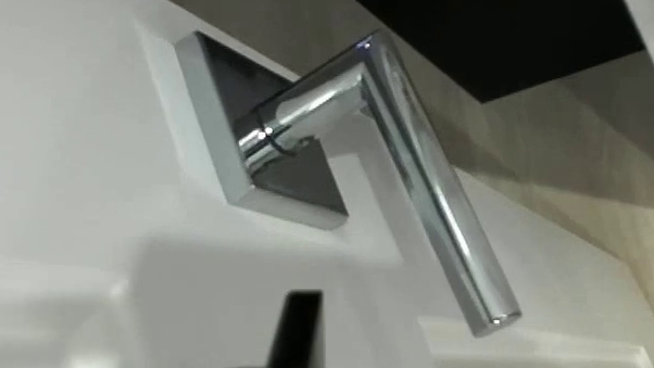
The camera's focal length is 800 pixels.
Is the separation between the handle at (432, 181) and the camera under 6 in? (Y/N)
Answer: N.
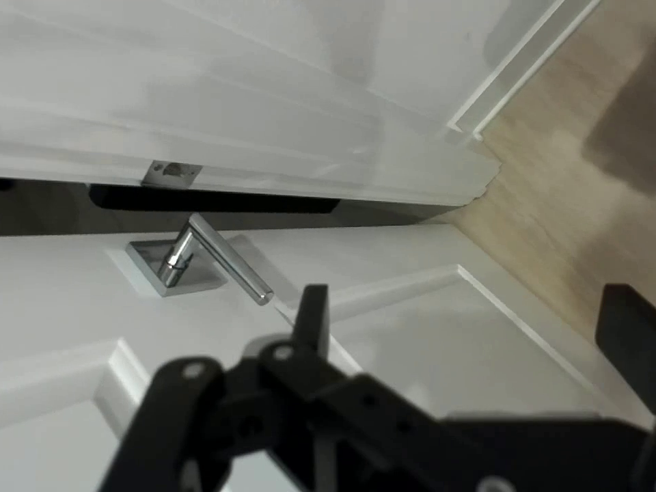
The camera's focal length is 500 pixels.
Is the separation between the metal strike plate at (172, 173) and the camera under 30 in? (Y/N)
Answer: Y.
